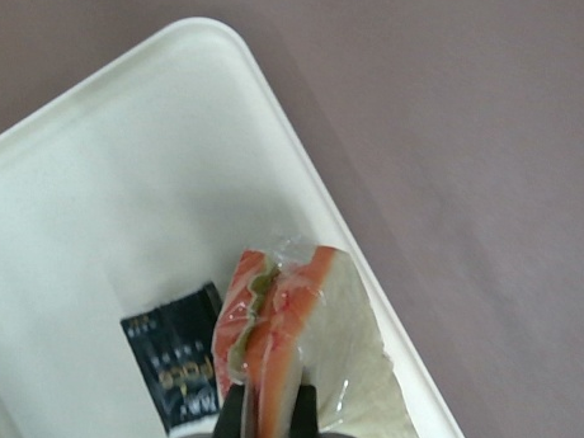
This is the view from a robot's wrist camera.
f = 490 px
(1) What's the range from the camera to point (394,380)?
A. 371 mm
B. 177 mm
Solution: B. 177 mm
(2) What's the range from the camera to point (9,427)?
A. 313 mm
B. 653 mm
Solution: A. 313 mm
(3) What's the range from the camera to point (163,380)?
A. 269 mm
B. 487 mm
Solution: A. 269 mm
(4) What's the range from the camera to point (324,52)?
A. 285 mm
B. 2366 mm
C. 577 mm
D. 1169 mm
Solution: A. 285 mm
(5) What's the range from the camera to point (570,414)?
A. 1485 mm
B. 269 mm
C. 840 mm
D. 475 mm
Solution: B. 269 mm
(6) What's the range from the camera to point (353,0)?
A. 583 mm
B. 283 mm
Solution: B. 283 mm
